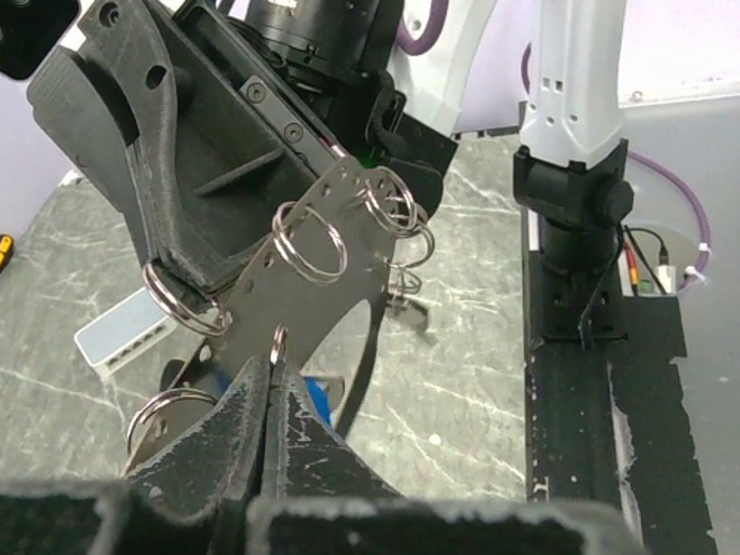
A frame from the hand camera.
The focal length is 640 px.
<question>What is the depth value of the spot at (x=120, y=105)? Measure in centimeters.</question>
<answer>19.1 cm</answer>
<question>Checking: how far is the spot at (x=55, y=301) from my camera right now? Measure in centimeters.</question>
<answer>77.5 cm</answer>
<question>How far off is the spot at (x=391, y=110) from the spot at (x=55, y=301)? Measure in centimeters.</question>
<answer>62.3 cm</answer>
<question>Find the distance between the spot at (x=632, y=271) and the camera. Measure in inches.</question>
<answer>24.6 in</answer>
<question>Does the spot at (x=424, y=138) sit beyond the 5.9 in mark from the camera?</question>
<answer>Yes</answer>
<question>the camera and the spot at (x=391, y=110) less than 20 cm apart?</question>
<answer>No</answer>
